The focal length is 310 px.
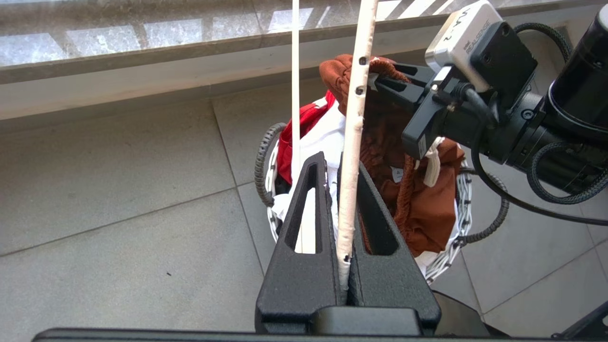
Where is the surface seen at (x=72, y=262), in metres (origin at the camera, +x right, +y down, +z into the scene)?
(-0.494, 0.187, 0.659)

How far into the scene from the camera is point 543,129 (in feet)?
0.77

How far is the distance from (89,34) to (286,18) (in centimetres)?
32.8

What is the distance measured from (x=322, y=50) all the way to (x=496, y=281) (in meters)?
0.91

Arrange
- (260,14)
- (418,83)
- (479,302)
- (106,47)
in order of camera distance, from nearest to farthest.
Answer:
1. (418,83)
2. (106,47)
3. (260,14)
4. (479,302)

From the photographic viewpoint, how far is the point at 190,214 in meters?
0.74

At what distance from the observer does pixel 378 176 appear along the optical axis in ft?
1.26

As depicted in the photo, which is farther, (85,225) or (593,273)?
(593,273)

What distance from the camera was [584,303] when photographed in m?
1.12

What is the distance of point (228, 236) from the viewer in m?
0.76

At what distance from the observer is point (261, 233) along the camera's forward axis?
0.79m

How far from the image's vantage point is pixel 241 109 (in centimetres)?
81.3

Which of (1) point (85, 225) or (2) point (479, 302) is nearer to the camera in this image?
(1) point (85, 225)

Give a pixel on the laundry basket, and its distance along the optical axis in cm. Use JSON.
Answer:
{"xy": [463, 199], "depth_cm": 56.7}

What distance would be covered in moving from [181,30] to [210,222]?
430 mm

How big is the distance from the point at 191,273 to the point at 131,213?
0.643 feet

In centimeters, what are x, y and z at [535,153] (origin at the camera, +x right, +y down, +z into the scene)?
(17.8, -1.7, 23.7)

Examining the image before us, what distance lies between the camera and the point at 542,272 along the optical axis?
107.3 centimetres
